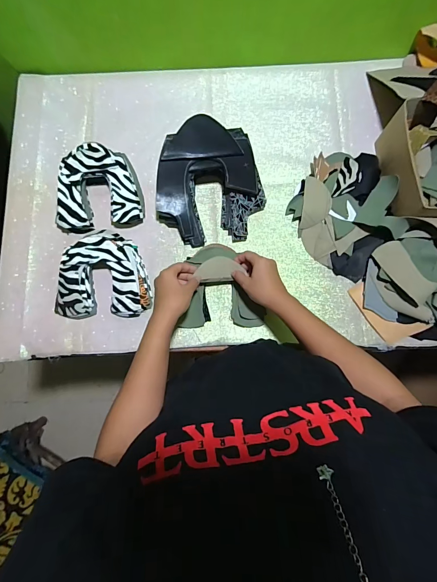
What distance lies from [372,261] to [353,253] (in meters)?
0.038

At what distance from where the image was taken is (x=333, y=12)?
59.3 centimetres

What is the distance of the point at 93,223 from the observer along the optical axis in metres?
0.637

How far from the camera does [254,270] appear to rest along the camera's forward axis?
20.70 inches

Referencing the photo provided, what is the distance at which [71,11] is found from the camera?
1.892 feet

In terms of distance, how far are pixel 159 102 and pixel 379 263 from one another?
1.834 feet

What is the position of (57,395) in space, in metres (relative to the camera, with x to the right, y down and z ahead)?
(-0.680, 0.443, 1.342)

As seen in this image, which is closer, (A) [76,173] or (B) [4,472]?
(A) [76,173]

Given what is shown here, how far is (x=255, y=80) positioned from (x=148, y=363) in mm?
622

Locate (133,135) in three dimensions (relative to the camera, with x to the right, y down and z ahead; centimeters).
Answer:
(-18.0, -33.0, 67.2)

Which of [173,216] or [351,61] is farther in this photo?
[351,61]

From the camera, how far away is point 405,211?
0.554m

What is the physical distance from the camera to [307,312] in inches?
18.85

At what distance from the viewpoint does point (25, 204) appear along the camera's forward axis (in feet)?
2.094

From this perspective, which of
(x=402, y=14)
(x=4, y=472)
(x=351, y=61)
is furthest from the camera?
(x=4, y=472)

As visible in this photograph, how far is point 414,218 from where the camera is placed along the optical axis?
1.806 feet

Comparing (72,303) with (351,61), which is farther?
(351,61)

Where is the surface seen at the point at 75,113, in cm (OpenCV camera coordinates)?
(-30.5, -38.2, 67.9)

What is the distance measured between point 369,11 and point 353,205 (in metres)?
0.353

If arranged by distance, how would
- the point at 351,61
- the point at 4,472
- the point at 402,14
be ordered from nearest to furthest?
1. the point at 402,14
2. the point at 351,61
3. the point at 4,472

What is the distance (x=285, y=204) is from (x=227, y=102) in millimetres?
258

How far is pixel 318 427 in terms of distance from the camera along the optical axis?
8.51 inches

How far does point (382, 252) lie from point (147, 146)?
1.658 ft
